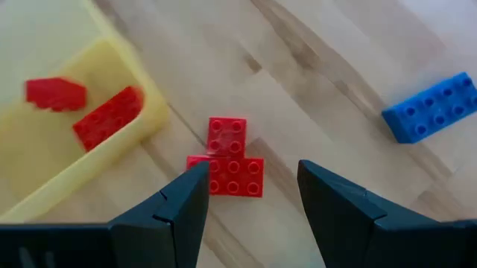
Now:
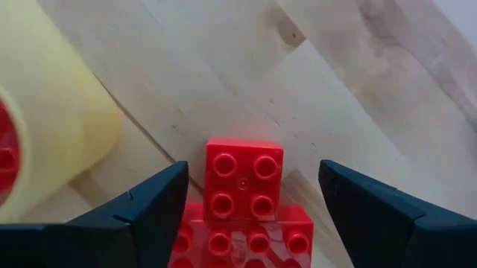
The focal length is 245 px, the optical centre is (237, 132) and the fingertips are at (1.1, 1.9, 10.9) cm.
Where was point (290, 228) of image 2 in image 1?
[250, 159]
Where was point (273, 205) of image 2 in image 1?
[240, 145]
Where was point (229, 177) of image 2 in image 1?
[218, 131]
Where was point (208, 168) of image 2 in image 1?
[209, 128]
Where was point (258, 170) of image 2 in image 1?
[233, 128]
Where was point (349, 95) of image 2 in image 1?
[287, 96]
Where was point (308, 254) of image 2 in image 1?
[260, 175]
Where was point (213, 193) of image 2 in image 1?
[210, 140]
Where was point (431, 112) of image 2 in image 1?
[336, 105]
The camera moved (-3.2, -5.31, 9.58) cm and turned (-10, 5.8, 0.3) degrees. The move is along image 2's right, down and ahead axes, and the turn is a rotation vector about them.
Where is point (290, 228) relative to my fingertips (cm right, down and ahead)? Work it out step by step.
In image 1: (250, 159)
Lens distortion: small
Corrected for the turn = (250, 159) rotated by (10, -5.8, -0.3) degrees = (225, 116)
Shift in y = 116 - 228 = -112 px
Pixels from centre = 116 - 132 = -16 px
Depth = (focal length · move down - pixels from centre · move ahead) / shift = (245 · (-5.31) - (-16) · 9.58) / (-112) = (-1300.95 - (-153.28)) / (-112) = -1147.67 / (-112) = 10.2 cm
Right of the camera = (x - centre x) · depth / focal length = (290 - 237) · 10.2 / 245 = 2.2 cm
Down from the camera = (y - centre y) · depth / focal length = (228 - 132) · 10.2 / 245 = 4.0 cm
From the fingertips = (right, down, depth) - fingertips = (2.2, 4.0, 10.2) - (1.1, 1.9, 10.9) = (1.1, 2.1, -0.7) cm
Between the fingers? no
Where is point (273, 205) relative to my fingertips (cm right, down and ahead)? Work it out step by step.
In image 1: (240, 145)
Lens distortion: small
Corrected for the turn = (240, 145) rotated by (10, -5.8, -0.3) degrees = (215, 102)
Shift in y = 102 - 205 = -103 px
Pixels from centre = 102 - 132 = -30 px
Depth = (focal length · move down - pixels from centre · move ahead) / shift = (245 · (-5.31) - (-30) · 9.58) / (-103) = (-1300.95 - (-287.4)) / (-103) = -1013.55 / (-103) = 9.8 cm
Right of the camera = (x - centre x) · depth / focal length = (273 - 237) · 9.8 / 245 = 1.4 cm
Down from the camera = (y - centre y) · depth / focal length = (205 - 132) · 9.8 / 245 = 2.9 cm
From the fingertips = (right, down, depth) - fingertips = (1.4, 2.9, 9.8) - (1.1, 1.9, 10.9) = (0.3, 1.0, -1.1) cm
Between the fingers? yes
